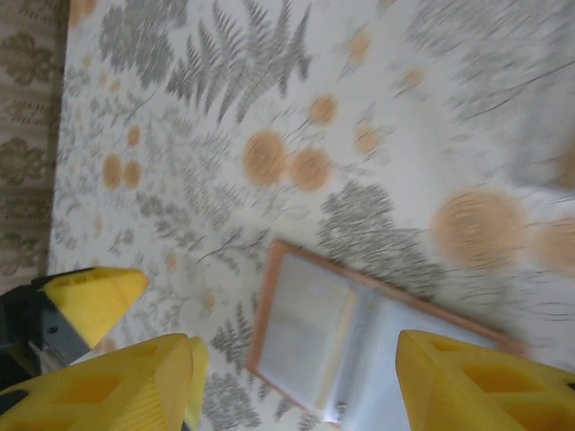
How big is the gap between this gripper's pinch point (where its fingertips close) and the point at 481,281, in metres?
0.128

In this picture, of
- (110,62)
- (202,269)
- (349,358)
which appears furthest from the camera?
(110,62)

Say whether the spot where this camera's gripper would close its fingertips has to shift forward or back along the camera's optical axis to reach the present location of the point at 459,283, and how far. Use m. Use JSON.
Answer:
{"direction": "forward", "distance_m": 0.090}

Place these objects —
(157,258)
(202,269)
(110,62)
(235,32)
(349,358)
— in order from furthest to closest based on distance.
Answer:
(110,62) > (157,258) > (202,269) > (235,32) > (349,358)

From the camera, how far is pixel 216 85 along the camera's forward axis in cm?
28.5

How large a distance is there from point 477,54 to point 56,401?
211mm

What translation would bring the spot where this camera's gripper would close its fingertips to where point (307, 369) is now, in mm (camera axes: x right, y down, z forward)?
(11, 70, 145)

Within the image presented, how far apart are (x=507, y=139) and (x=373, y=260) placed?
95 mm

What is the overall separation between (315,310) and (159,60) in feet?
0.883

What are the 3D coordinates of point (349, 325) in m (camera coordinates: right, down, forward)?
(0.037, 0.070, 0.221)

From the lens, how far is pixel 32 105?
492 millimetres

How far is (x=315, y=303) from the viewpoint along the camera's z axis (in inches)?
9.26

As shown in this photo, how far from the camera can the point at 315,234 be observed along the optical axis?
9.22 inches

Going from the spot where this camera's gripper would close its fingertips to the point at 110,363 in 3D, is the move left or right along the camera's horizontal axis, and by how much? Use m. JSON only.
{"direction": "left", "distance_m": 0.039}

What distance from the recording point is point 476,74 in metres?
0.176

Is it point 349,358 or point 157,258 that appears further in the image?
point 157,258

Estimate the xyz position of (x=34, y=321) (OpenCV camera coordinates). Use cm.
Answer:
(-16.4, 6.8, 22.2)

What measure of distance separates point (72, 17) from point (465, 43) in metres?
0.467

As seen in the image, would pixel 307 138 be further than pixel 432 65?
Yes

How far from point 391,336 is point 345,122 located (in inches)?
5.21

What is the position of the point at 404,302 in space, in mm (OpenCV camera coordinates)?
(66, 50, 201)

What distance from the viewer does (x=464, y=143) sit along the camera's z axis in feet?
0.591

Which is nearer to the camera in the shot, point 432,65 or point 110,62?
point 432,65

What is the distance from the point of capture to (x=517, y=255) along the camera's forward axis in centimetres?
16.8

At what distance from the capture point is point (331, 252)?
8.96 inches

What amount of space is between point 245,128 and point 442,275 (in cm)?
17.2

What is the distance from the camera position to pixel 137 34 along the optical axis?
349mm
